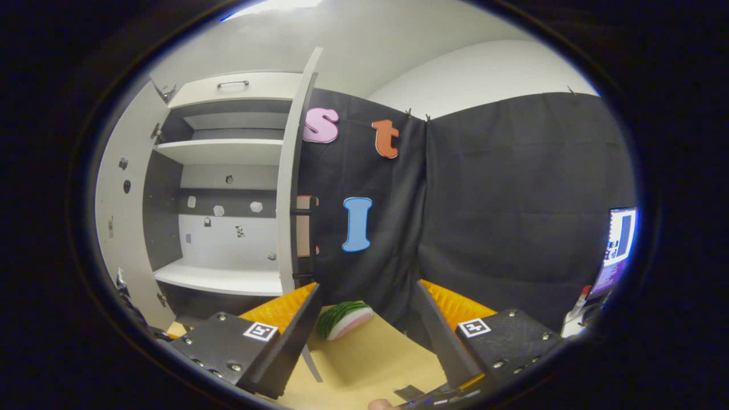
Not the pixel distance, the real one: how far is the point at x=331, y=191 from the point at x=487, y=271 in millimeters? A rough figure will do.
853 millimeters
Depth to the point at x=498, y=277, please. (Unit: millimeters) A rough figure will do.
I'd estimate 593 millimeters.
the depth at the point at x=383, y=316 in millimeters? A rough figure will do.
Close to 1026 millimeters.
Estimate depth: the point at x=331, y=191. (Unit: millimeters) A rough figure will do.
847 millimeters from the camera.
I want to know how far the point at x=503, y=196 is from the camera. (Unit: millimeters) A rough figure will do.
It's 627 millimeters away.
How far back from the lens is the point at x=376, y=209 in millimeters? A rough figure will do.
951 millimeters.
